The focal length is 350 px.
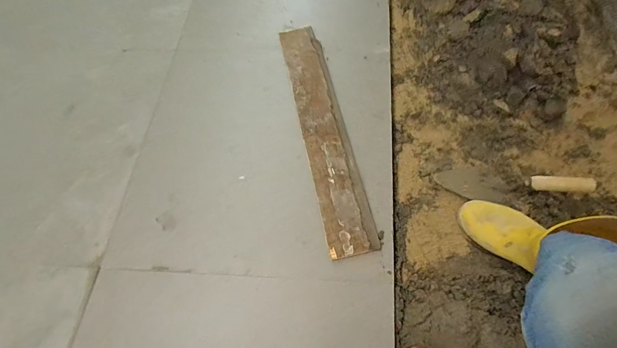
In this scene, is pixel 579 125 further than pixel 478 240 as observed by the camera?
Yes

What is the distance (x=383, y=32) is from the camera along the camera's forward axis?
0.947 meters

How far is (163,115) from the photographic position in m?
0.925

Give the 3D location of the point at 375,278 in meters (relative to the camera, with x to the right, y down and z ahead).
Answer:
(0.134, 0.204, 0.668)

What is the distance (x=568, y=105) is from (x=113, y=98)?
1167 mm

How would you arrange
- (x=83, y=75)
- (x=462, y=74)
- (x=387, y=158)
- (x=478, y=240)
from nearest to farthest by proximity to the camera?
(x=478, y=240)
(x=387, y=158)
(x=462, y=74)
(x=83, y=75)

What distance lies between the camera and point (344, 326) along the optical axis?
0.652m

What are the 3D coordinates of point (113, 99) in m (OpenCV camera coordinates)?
(-0.506, -0.194, 0.947)

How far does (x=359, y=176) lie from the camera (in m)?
0.759

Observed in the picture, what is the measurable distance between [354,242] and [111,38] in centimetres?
93.3

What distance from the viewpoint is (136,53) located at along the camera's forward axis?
1016 mm

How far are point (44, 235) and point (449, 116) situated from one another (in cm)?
97.6

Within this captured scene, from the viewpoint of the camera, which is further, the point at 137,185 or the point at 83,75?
the point at 83,75

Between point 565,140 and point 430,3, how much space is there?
1.765 feet

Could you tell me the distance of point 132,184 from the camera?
32.82 inches

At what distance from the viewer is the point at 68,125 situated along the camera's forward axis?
93.3 cm

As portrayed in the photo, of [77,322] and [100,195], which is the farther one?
[100,195]

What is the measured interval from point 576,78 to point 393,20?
0.517 meters

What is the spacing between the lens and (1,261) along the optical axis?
2.606 ft

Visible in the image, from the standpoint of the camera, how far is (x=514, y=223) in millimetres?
664

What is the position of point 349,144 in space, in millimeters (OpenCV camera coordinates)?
(100, -70, 799)

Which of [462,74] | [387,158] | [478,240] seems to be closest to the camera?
[478,240]

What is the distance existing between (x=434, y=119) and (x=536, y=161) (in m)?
0.253
